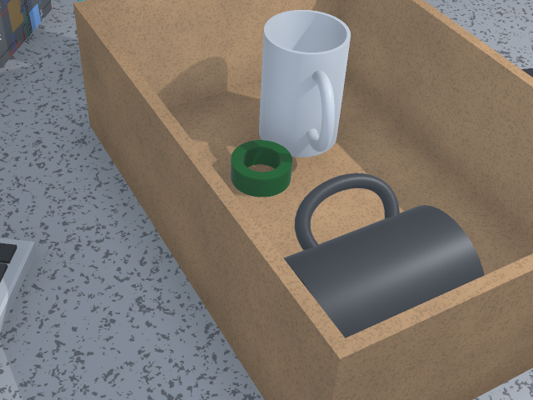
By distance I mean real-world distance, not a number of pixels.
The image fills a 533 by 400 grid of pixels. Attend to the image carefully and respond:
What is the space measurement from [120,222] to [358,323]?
0.23m

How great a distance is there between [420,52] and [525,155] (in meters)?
0.13

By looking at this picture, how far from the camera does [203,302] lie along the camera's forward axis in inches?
20.96

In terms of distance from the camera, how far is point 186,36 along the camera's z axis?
0.66 meters

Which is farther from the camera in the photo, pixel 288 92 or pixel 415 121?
pixel 415 121

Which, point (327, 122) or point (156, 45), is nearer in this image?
point (327, 122)

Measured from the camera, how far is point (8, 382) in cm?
48.0

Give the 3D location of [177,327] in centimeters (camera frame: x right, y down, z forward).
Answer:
(-6.0, 8.7, 51.8)

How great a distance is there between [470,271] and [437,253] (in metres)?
0.02

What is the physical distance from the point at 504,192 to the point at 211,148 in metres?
0.24

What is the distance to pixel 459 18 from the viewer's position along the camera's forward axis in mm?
853

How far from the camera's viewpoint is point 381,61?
692mm

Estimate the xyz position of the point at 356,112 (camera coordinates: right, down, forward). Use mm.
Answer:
(84, -82, 707)

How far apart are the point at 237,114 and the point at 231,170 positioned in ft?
0.31

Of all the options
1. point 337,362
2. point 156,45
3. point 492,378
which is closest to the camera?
point 337,362

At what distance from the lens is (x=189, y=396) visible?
47.9cm

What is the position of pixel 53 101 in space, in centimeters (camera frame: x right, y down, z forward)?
(-19.7, -9.1, 70.3)

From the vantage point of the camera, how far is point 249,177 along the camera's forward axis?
603 millimetres

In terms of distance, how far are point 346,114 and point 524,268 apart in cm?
32.4

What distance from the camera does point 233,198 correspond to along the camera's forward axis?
1.439 feet

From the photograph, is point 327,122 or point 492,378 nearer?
point 492,378

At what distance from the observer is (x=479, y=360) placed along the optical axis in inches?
17.72

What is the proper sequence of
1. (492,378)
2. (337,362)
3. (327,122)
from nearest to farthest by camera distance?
(337,362) → (492,378) → (327,122)
